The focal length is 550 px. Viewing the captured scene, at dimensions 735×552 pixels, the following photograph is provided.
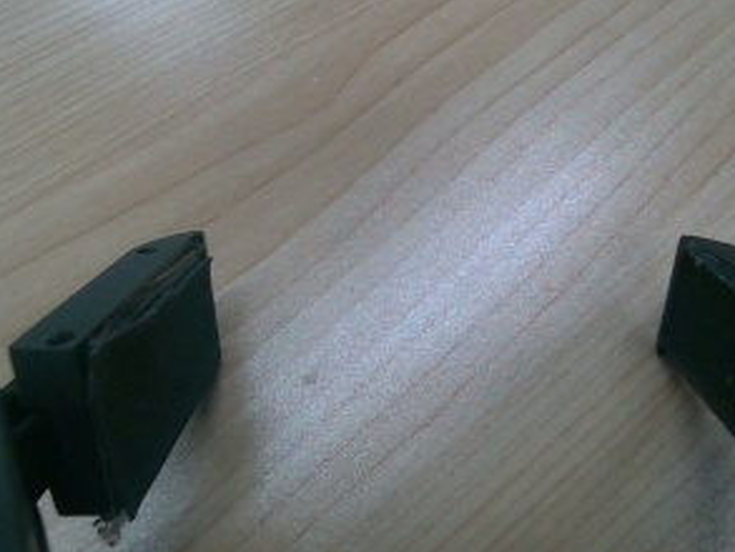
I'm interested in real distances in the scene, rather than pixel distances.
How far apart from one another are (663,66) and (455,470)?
10.9 centimetres

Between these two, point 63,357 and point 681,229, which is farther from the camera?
point 681,229

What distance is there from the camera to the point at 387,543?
89 mm

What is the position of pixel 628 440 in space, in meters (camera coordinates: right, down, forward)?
(0.047, 0.029, 0.094)

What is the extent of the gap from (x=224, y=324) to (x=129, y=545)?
0.04m

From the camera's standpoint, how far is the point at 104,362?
2.54 inches

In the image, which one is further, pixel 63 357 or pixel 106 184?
pixel 106 184

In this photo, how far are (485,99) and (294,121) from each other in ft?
0.15

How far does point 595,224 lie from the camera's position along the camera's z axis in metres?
0.11

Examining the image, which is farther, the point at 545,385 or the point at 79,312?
the point at 545,385

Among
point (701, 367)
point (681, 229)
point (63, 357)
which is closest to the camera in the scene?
point (63, 357)

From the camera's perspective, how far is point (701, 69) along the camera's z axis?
0.13 metres

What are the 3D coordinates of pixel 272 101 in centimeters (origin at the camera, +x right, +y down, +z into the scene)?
(-2.2, -4.0, 12.8)

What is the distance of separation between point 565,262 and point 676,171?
0.04 metres

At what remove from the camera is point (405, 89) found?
128 millimetres

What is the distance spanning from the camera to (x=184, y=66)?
133mm

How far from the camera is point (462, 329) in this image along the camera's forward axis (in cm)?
10.4

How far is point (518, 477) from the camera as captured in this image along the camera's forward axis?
0.303ft

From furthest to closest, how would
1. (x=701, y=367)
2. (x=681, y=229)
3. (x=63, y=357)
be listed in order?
(x=681, y=229) → (x=701, y=367) → (x=63, y=357)

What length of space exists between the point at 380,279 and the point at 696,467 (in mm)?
67

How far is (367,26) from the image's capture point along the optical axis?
0.448 feet

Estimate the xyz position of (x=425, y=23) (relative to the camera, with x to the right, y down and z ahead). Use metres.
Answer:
(0.015, -0.064, 0.137)

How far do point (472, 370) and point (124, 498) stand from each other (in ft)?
0.20
